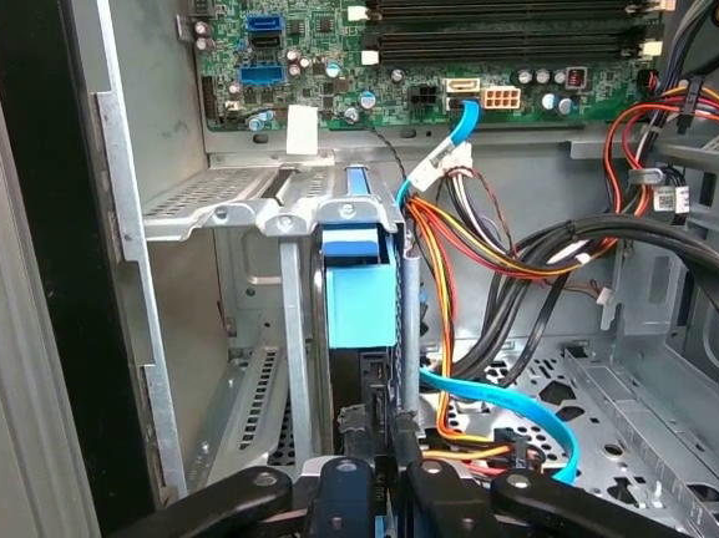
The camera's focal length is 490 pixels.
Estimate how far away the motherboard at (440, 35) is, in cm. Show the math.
Actual span ≈ 23.9 cm
Edges: (193, 35), (661, 35)
Apparent span = 661 − 193 = 468 px
Depth = focal length × actual span ÷ apparent span = 490 × 23.9 ÷ 468 = 25.0 cm
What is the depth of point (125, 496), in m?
0.153
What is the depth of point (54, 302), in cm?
13.4
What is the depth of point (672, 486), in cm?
21.3
